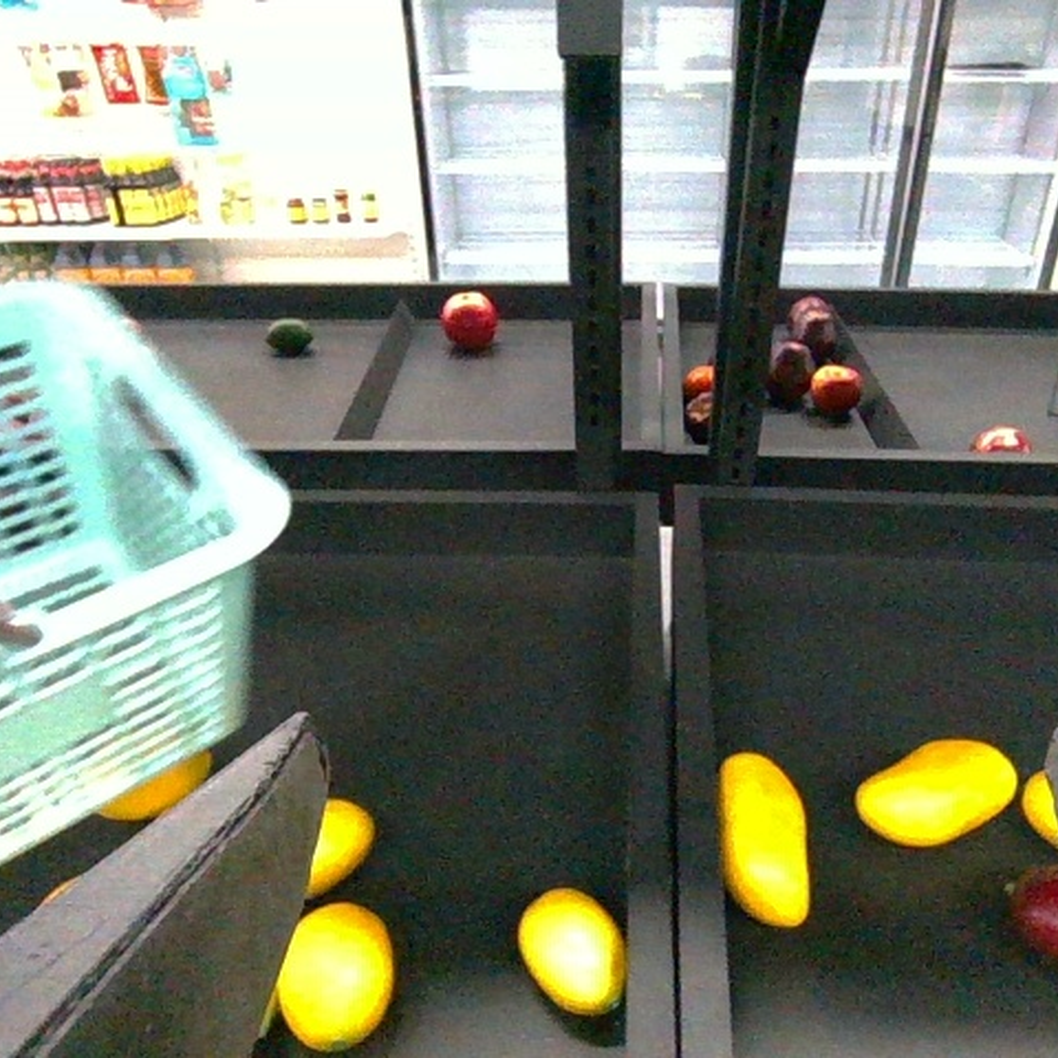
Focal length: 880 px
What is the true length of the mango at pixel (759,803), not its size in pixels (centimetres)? about 11.6 cm
